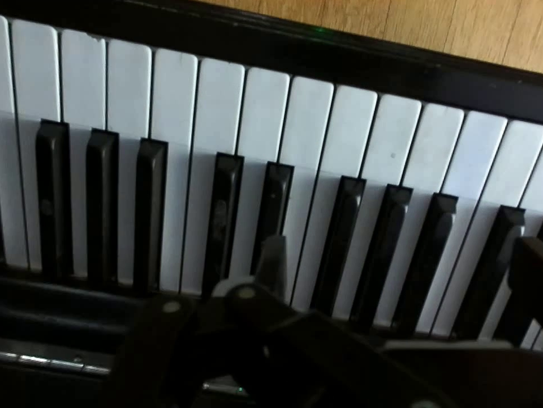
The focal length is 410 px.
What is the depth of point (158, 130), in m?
0.226
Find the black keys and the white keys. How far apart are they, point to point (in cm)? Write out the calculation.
Black keys: at (339, 243), depth ≈ 24.7 cm
White keys: at (261, 113), depth ≈ 22.3 cm
Offset across the image ≈ 8.4 cm
Depth offset = 24.7 - 22.3 = 2.4 cm
Straight-line distance = √(offset across the image² + depth offset²) = √(8.4² + 2.4²) = 8.7 cm
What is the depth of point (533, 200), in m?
0.240
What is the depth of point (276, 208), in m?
0.235
